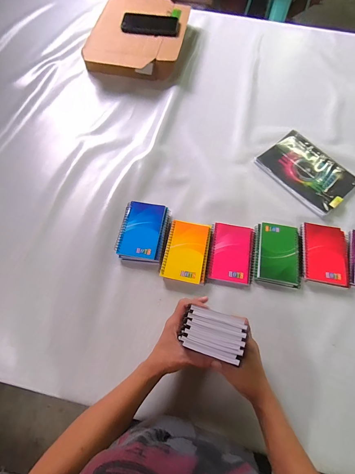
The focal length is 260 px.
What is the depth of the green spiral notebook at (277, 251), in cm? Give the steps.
Opposite edges: (277, 224), (277, 284)
Actual size parallel to the image plane: about 13.0 cm
Size in pixels = 284 - 224 = 60 px
Depth = focal length * actual size / size in pixels = 260 * 13.0 / 60 = 56.3 cm
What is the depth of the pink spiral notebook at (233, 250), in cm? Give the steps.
Opposite edges: (235, 225), (227, 283)
Actual size parallel to the image plane: about 12.5 cm
Size in pixels = sqrt((235 - 227)^2 + (283 - 225)^2) = 59 px
Depth = focal length * actual size / size in pixels = 260 * 12.5 / 59 = 55.1 cm
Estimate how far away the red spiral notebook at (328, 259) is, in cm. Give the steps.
Opposite edges: (325, 226), (325, 284)
Actual size parallel to the image plane: about 12.4 cm
Size in pixels = 284 - 226 = 58 px
Depth = focal length * actual size / size in pixels = 260 * 12.4 / 58 = 55.6 cm
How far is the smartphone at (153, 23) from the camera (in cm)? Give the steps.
Opposite edges: (121, 22), (178, 27)
Actual size parallel to the image plane: about 17.6 cm
Size in pixels = sqrt((178 - 121)^2 + (27 - 22)^2) = 57 px
Depth = focal length * actual size / size in pixels = 260 * 17.6 / 57 = 80.3 cm
